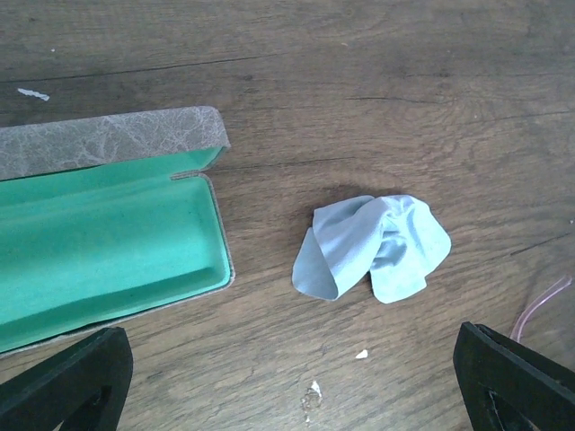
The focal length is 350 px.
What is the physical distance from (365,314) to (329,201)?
7.8cm

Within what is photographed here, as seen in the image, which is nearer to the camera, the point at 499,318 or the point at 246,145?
the point at 246,145

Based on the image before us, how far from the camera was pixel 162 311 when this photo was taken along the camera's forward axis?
193mm

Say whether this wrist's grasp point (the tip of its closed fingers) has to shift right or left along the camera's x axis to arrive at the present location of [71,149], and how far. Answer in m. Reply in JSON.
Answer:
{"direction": "left", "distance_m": 0.073}

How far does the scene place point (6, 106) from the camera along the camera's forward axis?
0.186m

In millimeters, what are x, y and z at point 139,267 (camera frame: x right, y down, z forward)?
(-83, 26, 191)

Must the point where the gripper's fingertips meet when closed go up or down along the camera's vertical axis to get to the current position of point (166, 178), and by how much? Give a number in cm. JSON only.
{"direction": "up", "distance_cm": 5.6}

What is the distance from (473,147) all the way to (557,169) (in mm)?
96

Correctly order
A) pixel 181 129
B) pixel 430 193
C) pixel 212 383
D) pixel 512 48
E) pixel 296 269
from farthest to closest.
1. pixel 512 48
2. pixel 430 193
3. pixel 296 269
4. pixel 212 383
5. pixel 181 129

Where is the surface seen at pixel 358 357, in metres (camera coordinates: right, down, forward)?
(0.043, 0.089, 0.224)

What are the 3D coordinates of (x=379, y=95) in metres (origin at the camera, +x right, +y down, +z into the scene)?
(0.067, -0.093, 0.266)

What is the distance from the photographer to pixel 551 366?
0.067 metres

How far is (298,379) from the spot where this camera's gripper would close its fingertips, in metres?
0.130

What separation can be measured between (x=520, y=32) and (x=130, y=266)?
39.5 cm

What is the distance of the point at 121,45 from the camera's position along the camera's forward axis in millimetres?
212

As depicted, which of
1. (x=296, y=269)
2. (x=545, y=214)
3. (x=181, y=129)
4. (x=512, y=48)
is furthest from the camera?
(x=512, y=48)

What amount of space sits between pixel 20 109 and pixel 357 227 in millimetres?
195

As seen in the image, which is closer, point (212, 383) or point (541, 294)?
point (212, 383)

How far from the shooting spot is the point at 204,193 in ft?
0.648

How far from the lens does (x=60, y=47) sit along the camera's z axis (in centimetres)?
20.0

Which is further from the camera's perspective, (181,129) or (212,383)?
(212,383)

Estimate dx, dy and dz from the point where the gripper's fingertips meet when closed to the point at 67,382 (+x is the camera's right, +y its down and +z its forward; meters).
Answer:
(-0.045, -0.002, -0.026)

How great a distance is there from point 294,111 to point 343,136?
0.129ft

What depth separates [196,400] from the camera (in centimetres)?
19.0

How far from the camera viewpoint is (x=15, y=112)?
187 millimetres

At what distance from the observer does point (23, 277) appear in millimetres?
174

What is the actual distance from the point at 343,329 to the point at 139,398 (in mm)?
122
